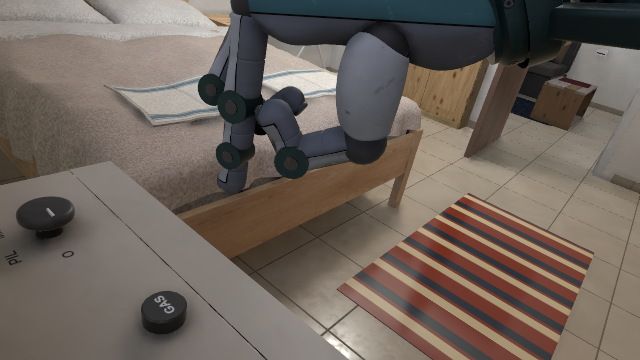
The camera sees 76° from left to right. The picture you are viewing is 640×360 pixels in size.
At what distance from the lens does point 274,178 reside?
133.2 centimetres

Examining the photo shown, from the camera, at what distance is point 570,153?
3.553 metres

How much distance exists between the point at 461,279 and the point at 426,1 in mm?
1726

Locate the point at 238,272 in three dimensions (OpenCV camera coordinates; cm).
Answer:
(-6.4, 7.2, 31.9)

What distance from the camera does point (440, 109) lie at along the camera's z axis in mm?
3600

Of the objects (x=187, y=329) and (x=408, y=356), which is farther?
(x=408, y=356)

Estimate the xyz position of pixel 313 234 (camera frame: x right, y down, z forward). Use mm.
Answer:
(-29, 241, 1812)

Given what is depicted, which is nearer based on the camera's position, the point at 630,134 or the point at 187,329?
the point at 187,329

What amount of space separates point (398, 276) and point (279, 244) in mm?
504

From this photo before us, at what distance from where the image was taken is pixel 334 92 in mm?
1752

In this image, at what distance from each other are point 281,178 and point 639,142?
290.4 cm

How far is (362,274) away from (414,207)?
0.700 meters

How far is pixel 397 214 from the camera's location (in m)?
2.098

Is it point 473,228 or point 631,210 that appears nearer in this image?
point 473,228

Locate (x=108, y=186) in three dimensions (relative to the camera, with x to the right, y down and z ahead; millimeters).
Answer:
(-201, 6, 390)

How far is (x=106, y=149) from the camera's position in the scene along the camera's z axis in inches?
40.00

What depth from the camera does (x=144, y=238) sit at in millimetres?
334

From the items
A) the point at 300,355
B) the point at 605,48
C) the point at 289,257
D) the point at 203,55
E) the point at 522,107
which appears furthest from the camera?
the point at 605,48

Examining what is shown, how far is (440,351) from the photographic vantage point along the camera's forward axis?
1354 mm

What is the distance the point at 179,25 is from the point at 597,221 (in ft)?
8.941

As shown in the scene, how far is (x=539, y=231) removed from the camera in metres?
2.204

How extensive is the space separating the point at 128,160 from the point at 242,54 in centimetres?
91.8

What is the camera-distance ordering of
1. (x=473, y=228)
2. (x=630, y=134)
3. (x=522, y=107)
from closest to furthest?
1. (x=473, y=228)
2. (x=630, y=134)
3. (x=522, y=107)
